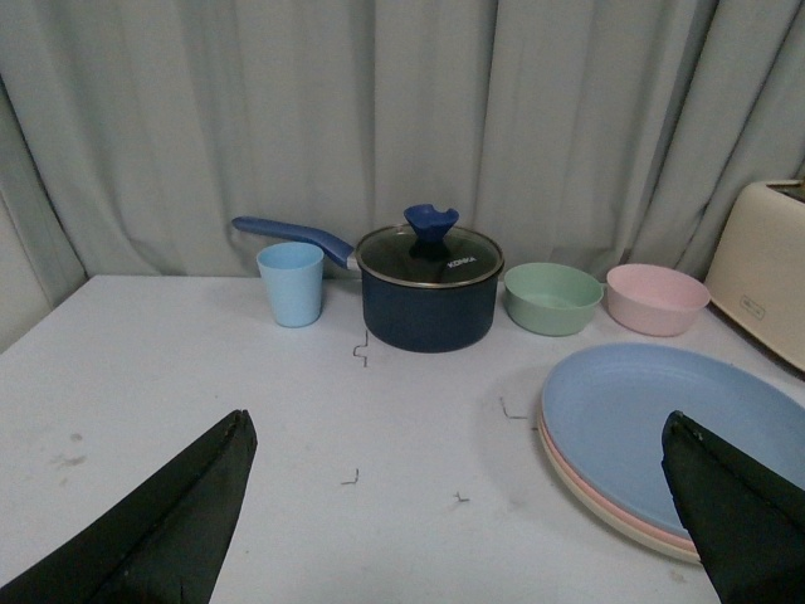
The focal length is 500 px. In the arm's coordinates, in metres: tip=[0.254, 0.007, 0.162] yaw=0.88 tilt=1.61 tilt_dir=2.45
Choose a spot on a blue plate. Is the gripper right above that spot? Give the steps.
Blue plate: pixel (610, 395)
Going straight down, the gripper lands: below the picture
Gap right in the picture ≈ 0.205 m
Gap up in the picture ≈ 0.314 m
Picture right, in the arm's axes = (cos(yaw), sin(yaw)) = (cos(0.88), sin(0.88)) = (0.637, 0.771)
Picture up, in the arm's axes = (-sin(yaw), cos(yaw)) = (-0.771, 0.637)
Move = gap right * picture right + gap up * picture up = 0.205 * (0.637, 0.771) + 0.314 * (-0.771, 0.637) = (-0.112, 0.358) m
New position = tip + move = (0.254, 0.007) + (-0.112, 0.358) = (0.142, 0.365) m
Length of the move = sqrt((-0.112)^2 + 0.358^2) = 0.375 m
Lined up (within 0.02 m)? 0.375 >= 0.02, so no
